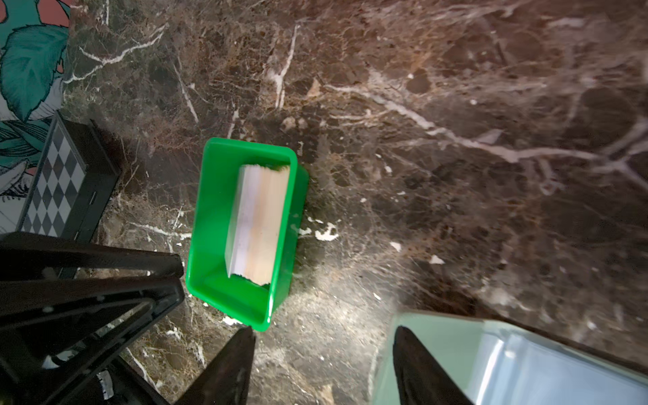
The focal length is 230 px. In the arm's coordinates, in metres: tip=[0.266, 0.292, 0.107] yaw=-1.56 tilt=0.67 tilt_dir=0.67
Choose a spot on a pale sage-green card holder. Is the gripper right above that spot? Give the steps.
Pale sage-green card holder: at (491, 358)
Where the gripper would land: (371, 283)
Error right in the image ≈ 0.075 m
Error up in the image ≈ -0.034 m
Image right, in the arm's axes = (cos(yaw), sin(yaw)) = (cos(-1.56), sin(-1.56)) = (0.011, -1.000)
Image up, in the arm's axes = (-sin(yaw), cos(yaw)) = (1.000, 0.011)
Move = error right × image right + error up × image up = 0.075 × (0.011, -1.000) + (-0.034) × (1.000, 0.011) = (-0.033, -0.075) m
Goal = tip + move = (0.266, 0.292) + (-0.033, -0.075) = (0.233, 0.217) m
Distance to move = √((-0.033)² + (-0.075)²) = 0.082 m
Lined up (within 0.02 m)? 0.082 ≥ 0.02, so no
